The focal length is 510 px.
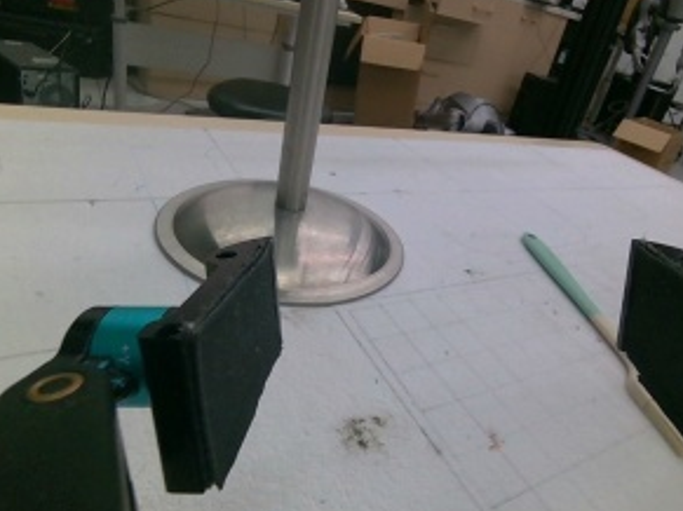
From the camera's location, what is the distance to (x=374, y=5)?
2780 millimetres

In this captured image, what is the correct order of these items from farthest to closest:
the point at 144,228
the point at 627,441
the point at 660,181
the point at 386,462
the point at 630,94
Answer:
the point at 630,94, the point at 660,181, the point at 144,228, the point at 627,441, the point at 386,462

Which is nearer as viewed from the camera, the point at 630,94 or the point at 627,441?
the point at 627,441

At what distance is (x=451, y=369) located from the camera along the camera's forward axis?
0.242 metres

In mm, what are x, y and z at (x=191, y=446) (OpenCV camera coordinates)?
(-20, 26, 73)

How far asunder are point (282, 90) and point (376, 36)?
3.223 ft

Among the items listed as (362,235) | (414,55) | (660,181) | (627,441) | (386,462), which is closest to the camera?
(386,462)

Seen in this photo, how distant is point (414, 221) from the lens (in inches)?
14.84

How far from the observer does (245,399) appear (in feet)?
0.289

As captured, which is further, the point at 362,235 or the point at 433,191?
the point at 433,191

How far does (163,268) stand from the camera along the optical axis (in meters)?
0.274

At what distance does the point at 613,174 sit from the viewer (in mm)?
608

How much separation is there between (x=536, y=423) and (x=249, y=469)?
0.125 m

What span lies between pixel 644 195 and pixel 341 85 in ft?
8.352

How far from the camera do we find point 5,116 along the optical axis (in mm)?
405

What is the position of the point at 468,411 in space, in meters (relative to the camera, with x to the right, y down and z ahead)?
(0.056, 0.069, 0.221)

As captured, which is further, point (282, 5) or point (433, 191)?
point (282, 5)

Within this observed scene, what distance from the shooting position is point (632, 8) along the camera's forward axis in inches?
129.03

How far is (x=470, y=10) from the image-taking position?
275.4 centimetres

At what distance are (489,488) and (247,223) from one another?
0.649 ft

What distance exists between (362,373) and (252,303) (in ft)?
0.487

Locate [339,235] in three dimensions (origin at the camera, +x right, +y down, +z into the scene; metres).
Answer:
(-0.001, -0.013, 0.323)

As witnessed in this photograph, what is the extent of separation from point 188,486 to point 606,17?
1.613 metres
